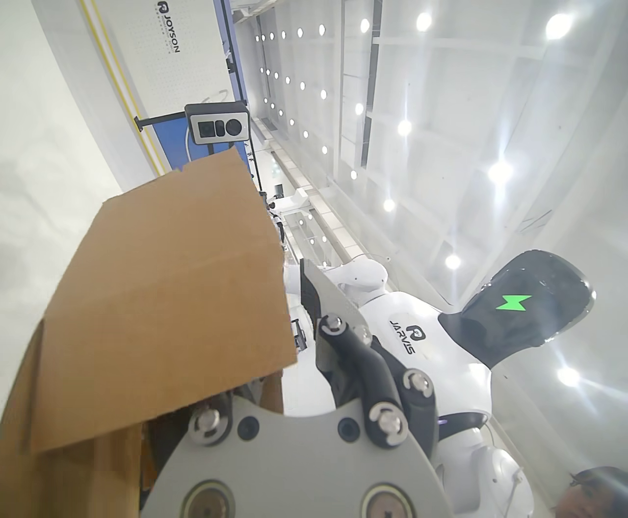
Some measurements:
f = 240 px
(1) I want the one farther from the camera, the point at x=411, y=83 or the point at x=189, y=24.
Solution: The point at x=411, y=83
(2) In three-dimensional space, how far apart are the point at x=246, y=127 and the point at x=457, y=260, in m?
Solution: 5.16 m
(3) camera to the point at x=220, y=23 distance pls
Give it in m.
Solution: 2.01 m
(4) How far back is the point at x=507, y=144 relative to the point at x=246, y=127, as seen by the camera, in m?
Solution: 3.15 m
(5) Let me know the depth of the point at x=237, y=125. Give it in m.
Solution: 0.26 m
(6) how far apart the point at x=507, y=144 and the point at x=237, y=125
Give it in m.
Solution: 4.85 m
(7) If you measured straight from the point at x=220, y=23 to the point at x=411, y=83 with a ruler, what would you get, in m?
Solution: 3.72 m
